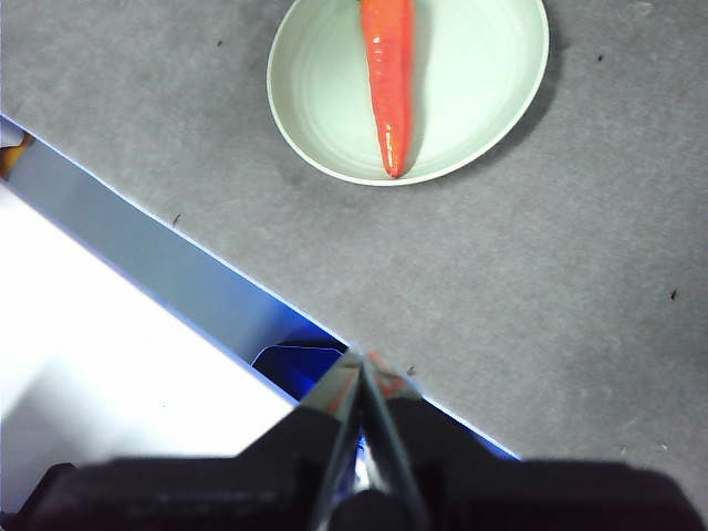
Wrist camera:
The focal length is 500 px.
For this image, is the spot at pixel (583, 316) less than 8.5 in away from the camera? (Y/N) N
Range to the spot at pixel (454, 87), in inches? The spot at pixel (454, 87) sits about 14.2 in away.
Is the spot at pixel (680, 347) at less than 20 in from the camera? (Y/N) Y
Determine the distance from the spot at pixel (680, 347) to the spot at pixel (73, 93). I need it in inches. Somewhere around 20.4 in.
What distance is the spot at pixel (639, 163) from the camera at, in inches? Maybe 12.4 in.
